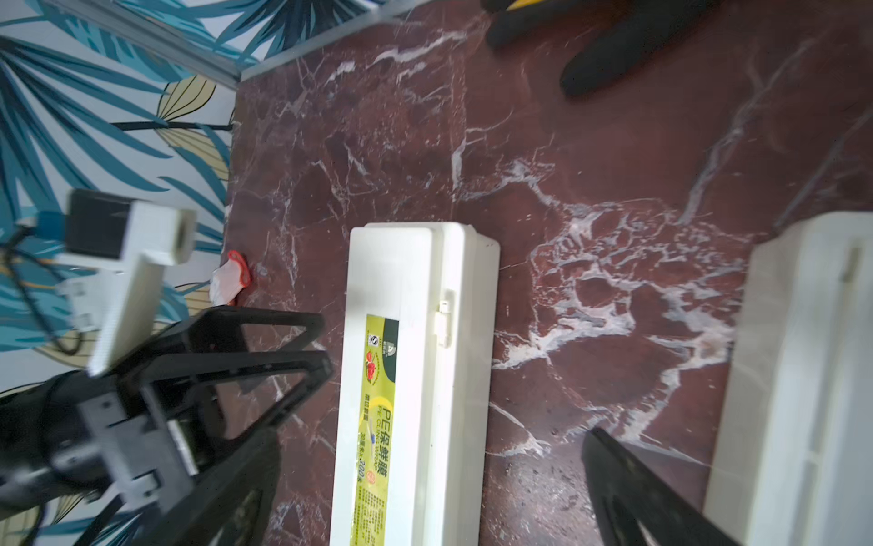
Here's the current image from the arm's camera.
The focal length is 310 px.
end effector to the yellow label near (380, 342) axial	106 millimeters.
the yellow label near (380, 342) offset from gripper (L/R)	Left 35 millimeters.
